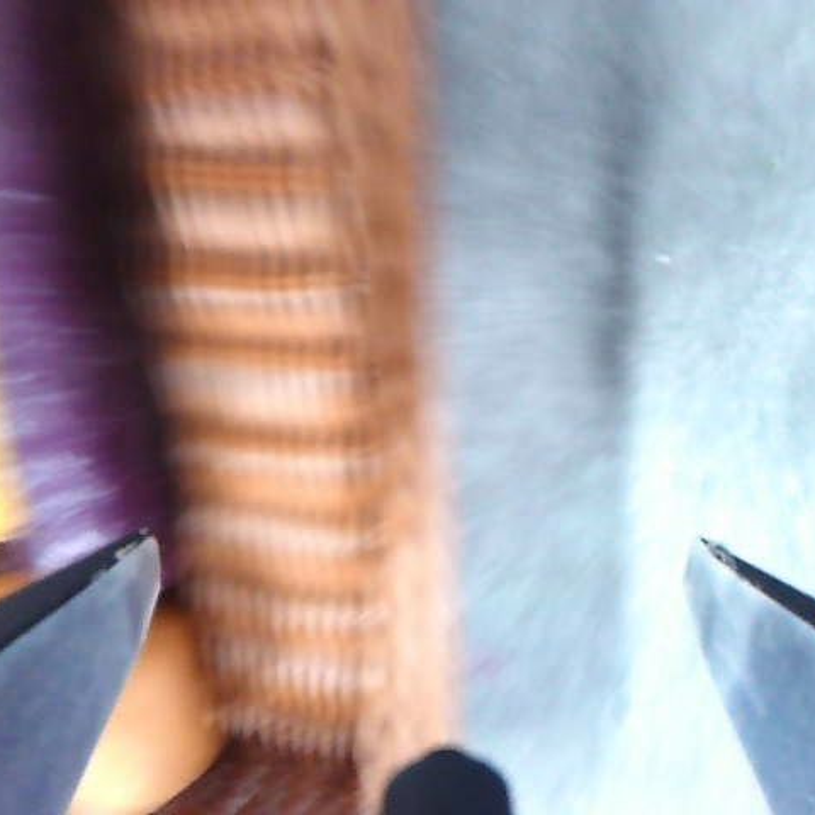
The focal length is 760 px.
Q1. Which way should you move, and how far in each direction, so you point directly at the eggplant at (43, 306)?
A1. Move 7.9 centimetres to the left and 3.5 centimetres up to align with the eggplant at (43, 306).

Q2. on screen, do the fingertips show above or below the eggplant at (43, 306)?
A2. The fingertips appear below the eggplant at (43, 306) in the photo.

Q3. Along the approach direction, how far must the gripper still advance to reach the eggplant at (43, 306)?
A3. About 3.6 centimetres along the axis.

